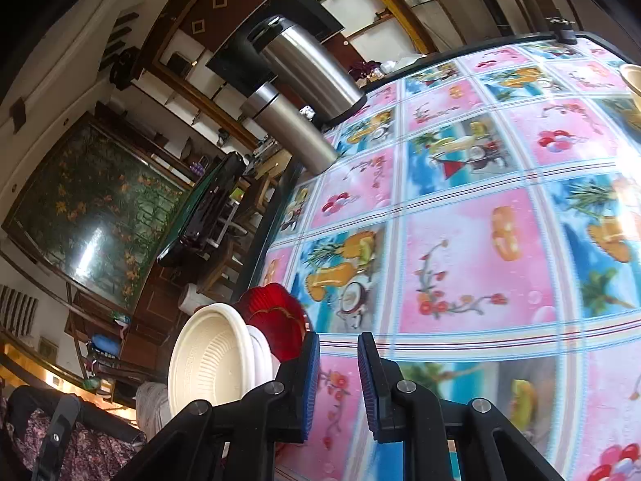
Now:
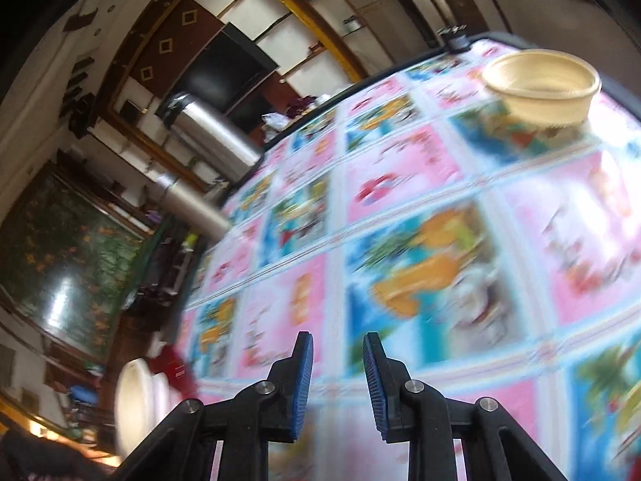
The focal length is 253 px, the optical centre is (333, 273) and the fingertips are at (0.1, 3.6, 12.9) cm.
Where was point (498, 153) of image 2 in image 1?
out of view
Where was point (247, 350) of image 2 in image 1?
[421, 292]
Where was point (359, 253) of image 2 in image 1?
[564, 195]
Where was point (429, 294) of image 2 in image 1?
[633, 244]
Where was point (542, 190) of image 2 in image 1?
out of view
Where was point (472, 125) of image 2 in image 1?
[615, 112]
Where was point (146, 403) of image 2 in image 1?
[243, 355]
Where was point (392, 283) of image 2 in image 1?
[602, 229]
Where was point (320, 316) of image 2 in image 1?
[539, 252]
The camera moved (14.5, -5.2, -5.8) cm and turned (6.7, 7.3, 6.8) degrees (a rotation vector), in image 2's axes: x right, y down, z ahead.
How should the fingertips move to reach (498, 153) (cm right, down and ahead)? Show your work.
Match in image 1: out of view, so can't triangulate
Depth ≈ 17.9 cm
Right of the camera ≈ 15.4 cm
Down from the camera ≈ -11.2 cm
From the fingertips = (right, down, depth) − fingertips = (15.4, -11.2, 17.9) − (0.1, 3.6, 12.9) = (15.3, -14.8, 5.0) cm
If I closed now, would that point be between the fingertips? no
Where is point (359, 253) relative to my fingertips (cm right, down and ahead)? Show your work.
Match in image 1: (564, 195)
Lens distortion: too large to triangulate
Depth ≈ 22.7 cm
Right of the camera = (x − centre x) × depth ÷ focal length = (359 − 333) × 22.7 ÷ 253 = 2.3 cm
Down from the camera = (y − centre y) × depth ÷ focal length = (253 − 273) × 22.7 ÷ 253 = -1.8 cm
From the fingertips = (right, down, depth) − fingertips = (2.3, -1.8, 22.7) − (0.1, 3.6, 12.9) = (2.2, -5.4, 9.8) cm
If I closed now, would that point be between the fingertips? no
